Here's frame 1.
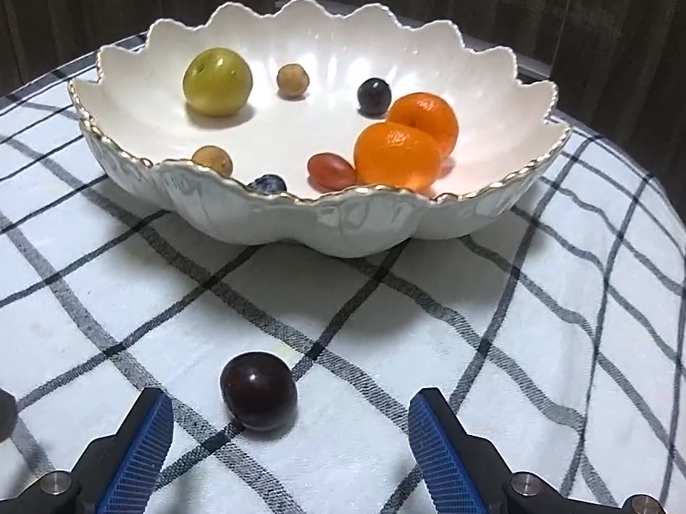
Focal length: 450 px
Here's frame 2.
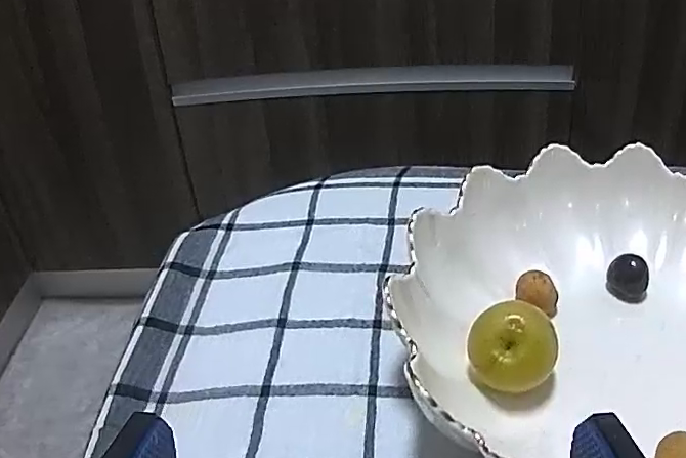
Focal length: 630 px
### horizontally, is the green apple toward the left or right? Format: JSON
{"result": "right"}

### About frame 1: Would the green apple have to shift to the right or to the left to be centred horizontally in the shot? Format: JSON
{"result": "right"}

